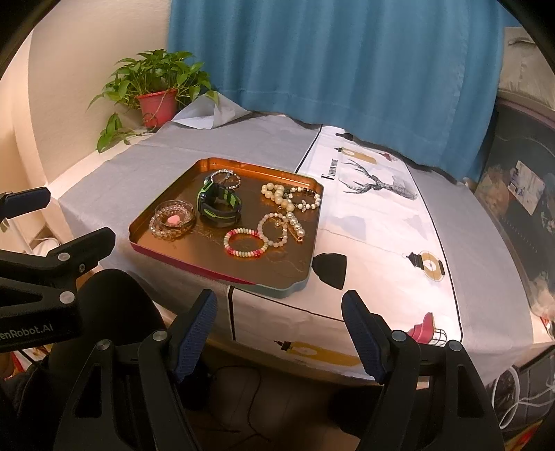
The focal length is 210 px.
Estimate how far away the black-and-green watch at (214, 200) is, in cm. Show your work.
Actual size ≈ 7.0 cm
Opposite edges: (200, 189), (238, 219)
Size in the image = √((238 - 200)² + (219 - 189)²) = 48 px
Depth = focal length × actual size / size in the image = 210 × 7.0 / 48 = 30.6 cm
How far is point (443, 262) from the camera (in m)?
0.296
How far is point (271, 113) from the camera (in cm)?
74.0
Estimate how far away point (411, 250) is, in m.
0.308
